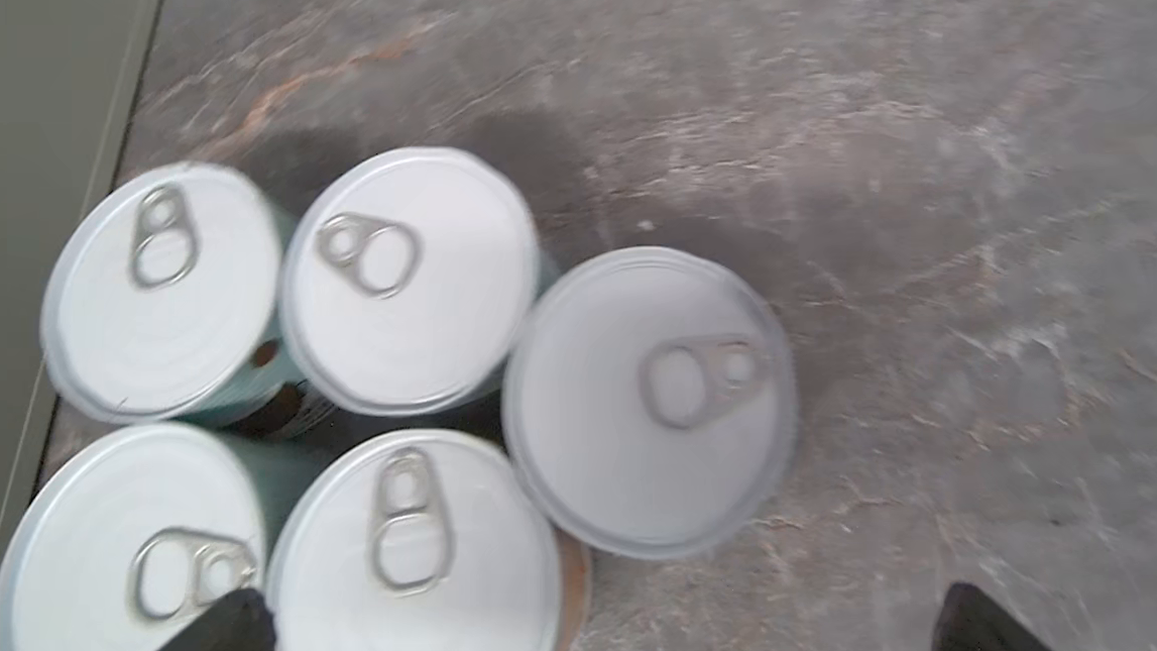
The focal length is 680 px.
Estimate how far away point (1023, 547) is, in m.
0.209
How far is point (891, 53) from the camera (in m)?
0.267
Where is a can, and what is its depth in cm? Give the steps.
Position in the image: (651, 373)
Opposite edges: (514, 354), (790, 454)
Apparent size = √((790 - 514)² + (454 - 354)²) = 294 px
Real size ≈ 7.5 cm
Distance from the camera = focal length × real size / apparent size = 680 × 7.5 / 294 = 17.3 cm
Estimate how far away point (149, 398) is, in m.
0.194
